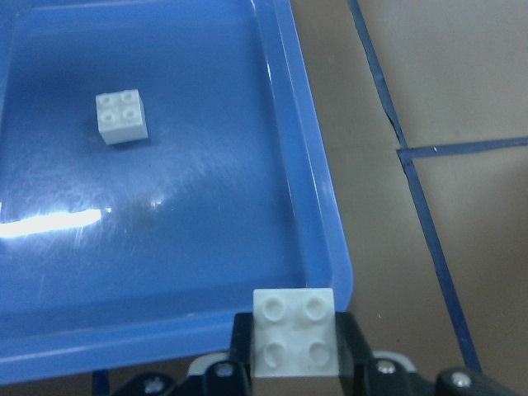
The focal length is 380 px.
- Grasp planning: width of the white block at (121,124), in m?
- I'd estimate 0.034 m.
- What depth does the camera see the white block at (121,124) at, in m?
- Estimated at 0.284 m.
